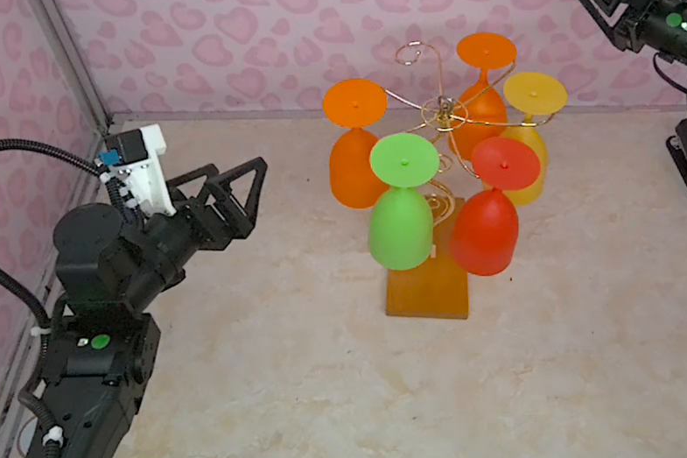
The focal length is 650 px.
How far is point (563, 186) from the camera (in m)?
1.124
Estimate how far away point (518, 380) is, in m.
0.904
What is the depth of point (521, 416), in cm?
87.5
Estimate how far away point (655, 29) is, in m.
0.704
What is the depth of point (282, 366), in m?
0.925
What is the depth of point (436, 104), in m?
0.782
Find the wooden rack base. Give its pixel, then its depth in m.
(435, 287), 0.986 m
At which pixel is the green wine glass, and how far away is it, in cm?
(402, 214), 76.1 cm
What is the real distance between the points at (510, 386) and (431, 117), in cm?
39.6
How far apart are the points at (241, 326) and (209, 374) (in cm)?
7.9
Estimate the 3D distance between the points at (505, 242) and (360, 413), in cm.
30.9
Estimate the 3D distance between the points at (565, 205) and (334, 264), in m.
0.397
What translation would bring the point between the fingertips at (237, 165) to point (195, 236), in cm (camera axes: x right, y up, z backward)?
-2.7, -7.2, 7.0
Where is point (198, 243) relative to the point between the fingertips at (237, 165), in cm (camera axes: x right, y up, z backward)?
-2.6, -7.9, 6.4
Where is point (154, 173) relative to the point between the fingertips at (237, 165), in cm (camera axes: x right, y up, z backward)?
-6.1, -0.8, 9.1
